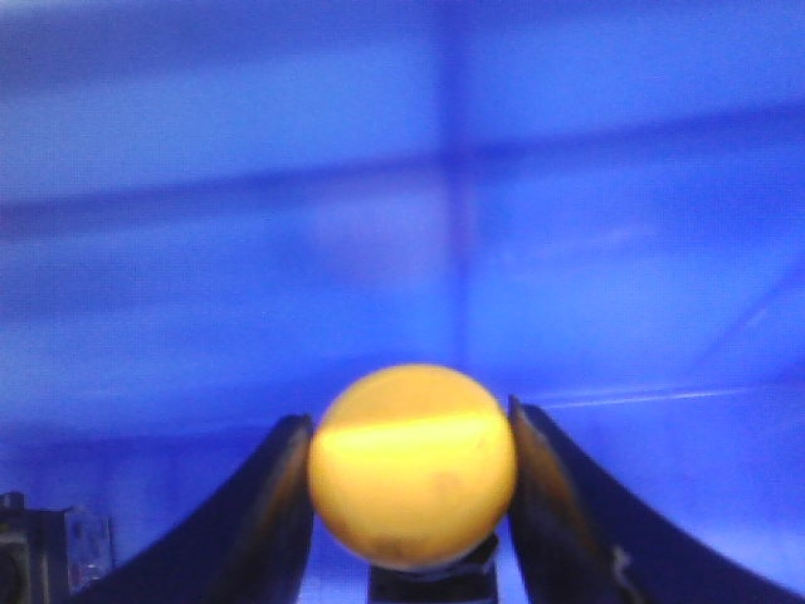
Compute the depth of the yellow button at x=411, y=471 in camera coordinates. 9.3 centimeters
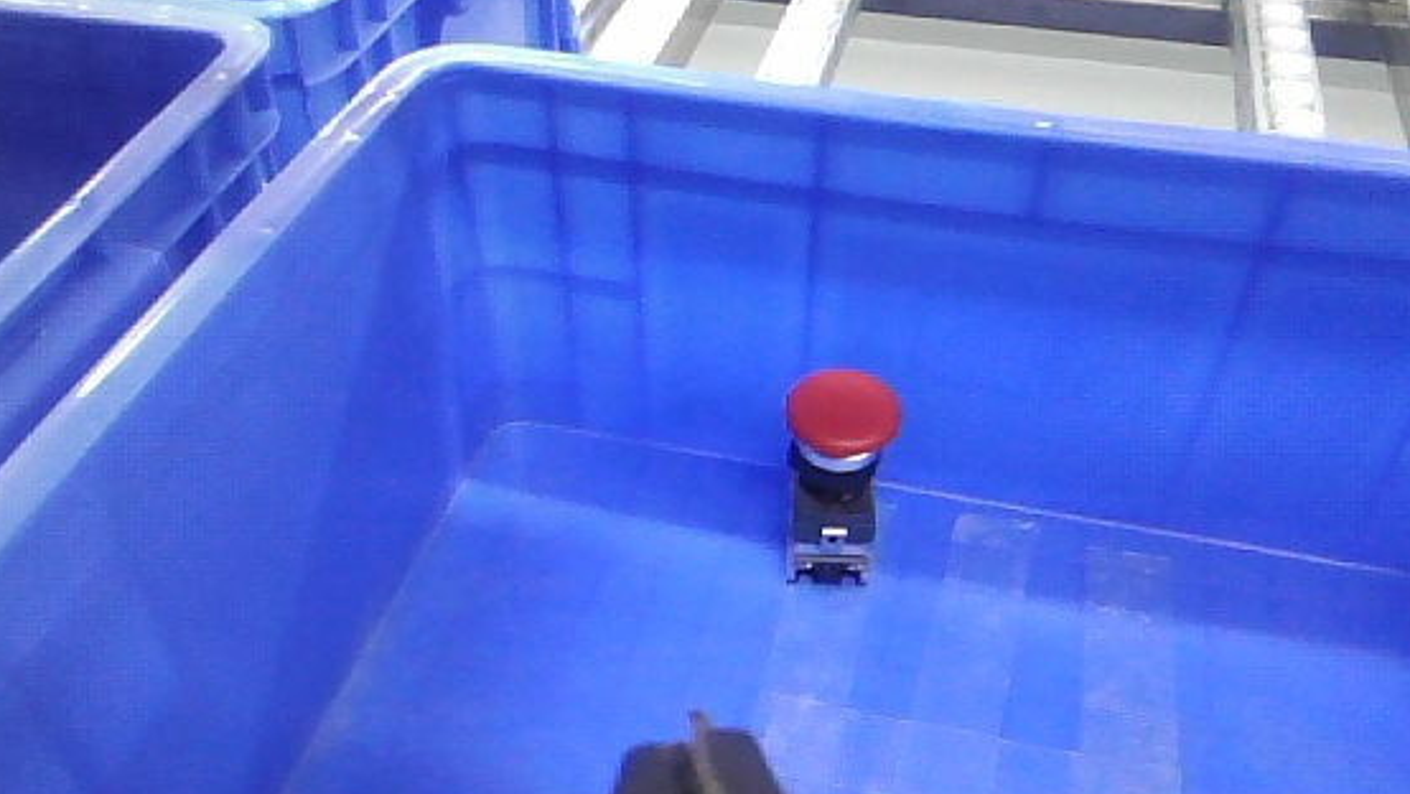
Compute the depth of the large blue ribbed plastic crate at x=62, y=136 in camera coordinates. 49.3 centimeters
